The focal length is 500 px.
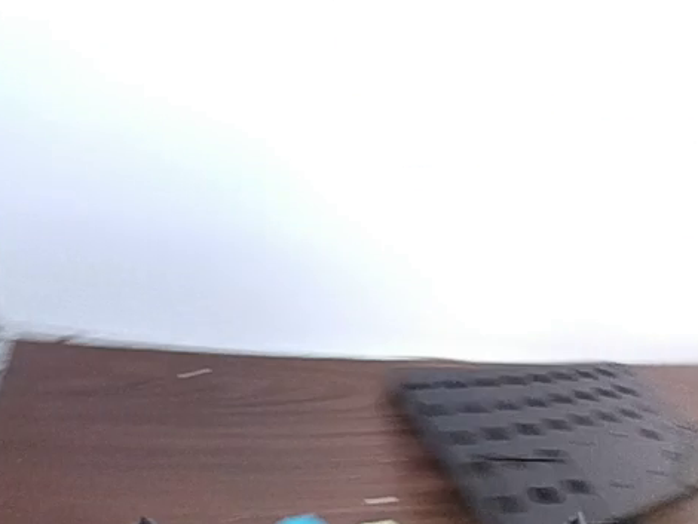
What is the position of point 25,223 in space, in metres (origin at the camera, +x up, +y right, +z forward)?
(0.040, -0.295, 0.392)

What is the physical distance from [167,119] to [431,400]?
0.371 metres

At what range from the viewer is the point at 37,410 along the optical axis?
37.4cm

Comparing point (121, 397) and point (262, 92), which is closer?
point (262, 92)

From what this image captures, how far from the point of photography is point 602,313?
1.987 ft

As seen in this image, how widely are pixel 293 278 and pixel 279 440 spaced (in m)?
0.155

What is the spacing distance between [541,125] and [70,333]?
0.515 metres

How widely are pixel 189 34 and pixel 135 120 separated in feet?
0.270

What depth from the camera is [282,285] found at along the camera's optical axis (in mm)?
484

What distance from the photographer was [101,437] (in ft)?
1.232

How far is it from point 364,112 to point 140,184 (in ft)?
0.656

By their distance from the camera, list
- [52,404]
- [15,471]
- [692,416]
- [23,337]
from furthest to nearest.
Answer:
1. [692,416]
2. [23,337]
3. [52,404]
4. [15,471]

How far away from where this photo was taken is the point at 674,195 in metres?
0.521

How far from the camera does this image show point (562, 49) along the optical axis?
0.404 meters

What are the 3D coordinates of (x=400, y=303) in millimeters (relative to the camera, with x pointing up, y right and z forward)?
(-44, 54, 525)

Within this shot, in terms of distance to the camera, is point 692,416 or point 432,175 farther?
point 692,416

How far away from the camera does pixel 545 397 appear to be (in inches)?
21.69

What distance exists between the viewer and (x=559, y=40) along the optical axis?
39.8 centimetres

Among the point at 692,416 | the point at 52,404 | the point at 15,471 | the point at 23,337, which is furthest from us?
the point at 692,416

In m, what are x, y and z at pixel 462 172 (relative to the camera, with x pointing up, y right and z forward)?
(0.084, 0.106, 0.457)

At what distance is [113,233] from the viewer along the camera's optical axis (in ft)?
1.376

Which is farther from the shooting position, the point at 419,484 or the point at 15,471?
the point at 419,484

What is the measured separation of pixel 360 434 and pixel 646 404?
431 millimetres
